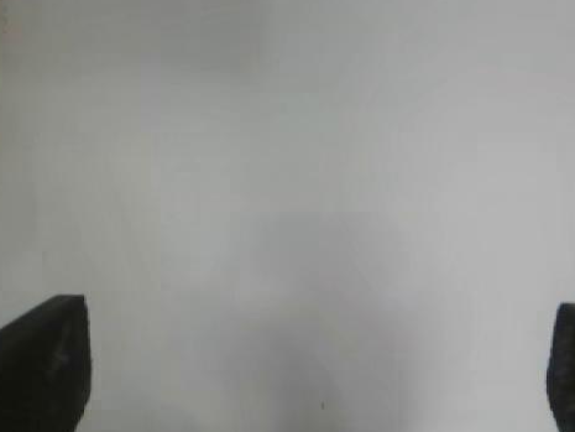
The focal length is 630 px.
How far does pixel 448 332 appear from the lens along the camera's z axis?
1.085 ft

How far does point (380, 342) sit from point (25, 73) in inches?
8.59

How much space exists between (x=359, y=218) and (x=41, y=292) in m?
0.163

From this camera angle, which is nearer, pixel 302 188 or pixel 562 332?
pixel 562 332

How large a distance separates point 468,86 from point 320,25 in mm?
77

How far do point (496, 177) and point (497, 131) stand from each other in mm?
23

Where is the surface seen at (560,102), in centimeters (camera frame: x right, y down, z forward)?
(13.3, -5.5, 30.0)

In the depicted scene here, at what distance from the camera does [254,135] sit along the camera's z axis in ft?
1.010

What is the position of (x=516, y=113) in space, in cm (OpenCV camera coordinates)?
(11.1, -5.0, 30.2)

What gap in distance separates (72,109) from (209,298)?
0.374ft

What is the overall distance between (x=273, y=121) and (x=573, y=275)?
0.562 feet

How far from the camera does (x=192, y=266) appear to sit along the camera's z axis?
1.066ft

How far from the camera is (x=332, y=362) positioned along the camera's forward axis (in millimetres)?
336

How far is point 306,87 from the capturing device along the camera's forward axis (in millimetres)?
301

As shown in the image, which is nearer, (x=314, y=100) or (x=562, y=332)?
(x=562, y=332)

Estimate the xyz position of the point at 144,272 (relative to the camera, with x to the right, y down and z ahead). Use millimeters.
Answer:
(-72, 28, 326)

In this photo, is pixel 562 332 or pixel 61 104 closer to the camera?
pixel 562 332

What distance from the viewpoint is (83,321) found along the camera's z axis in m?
0.122

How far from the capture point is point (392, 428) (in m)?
0.344

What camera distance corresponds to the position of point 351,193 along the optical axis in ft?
1.029

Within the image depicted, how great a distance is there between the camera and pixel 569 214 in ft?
1.027
